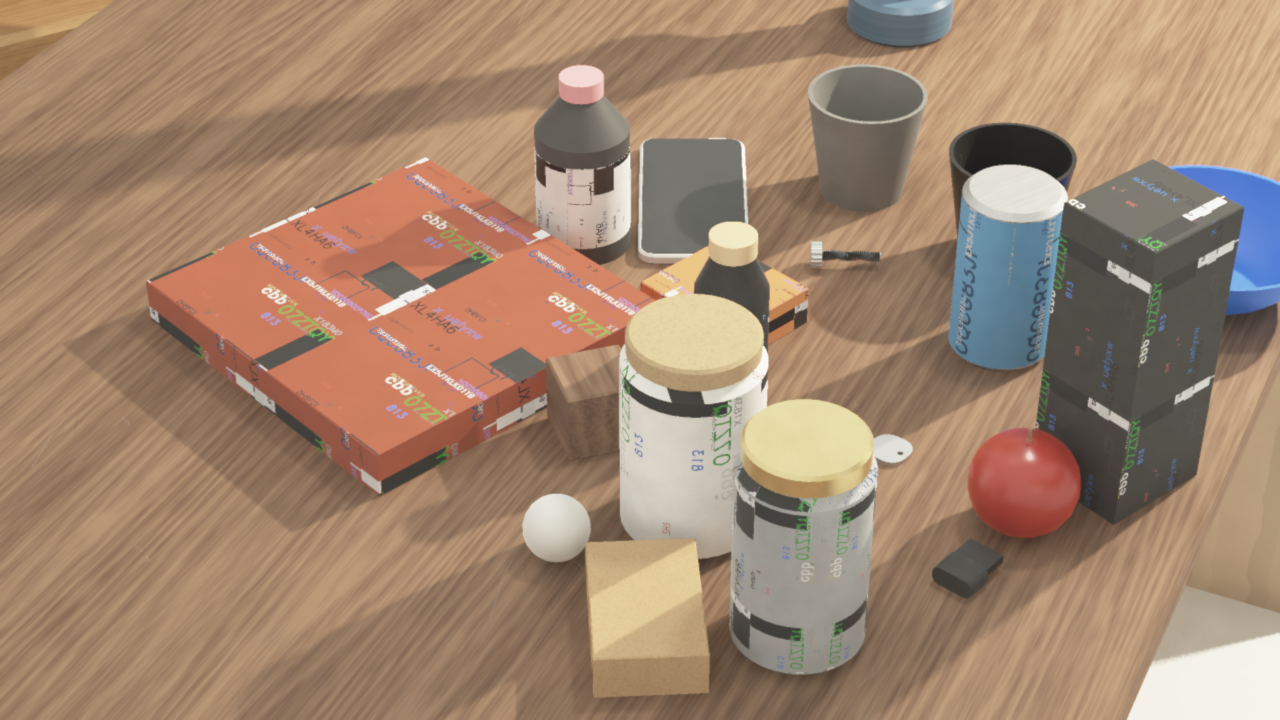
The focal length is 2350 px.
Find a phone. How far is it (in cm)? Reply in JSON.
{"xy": [687, 194], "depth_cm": 169.5}
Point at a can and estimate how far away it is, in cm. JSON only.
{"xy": [1005, 267], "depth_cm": 148.2}
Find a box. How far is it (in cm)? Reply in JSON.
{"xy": [395, 319], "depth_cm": 152.5}
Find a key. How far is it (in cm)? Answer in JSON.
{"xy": [891, 450], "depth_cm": 146.2}
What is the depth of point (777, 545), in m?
1.246
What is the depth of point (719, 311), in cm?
134.6
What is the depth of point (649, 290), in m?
1.564
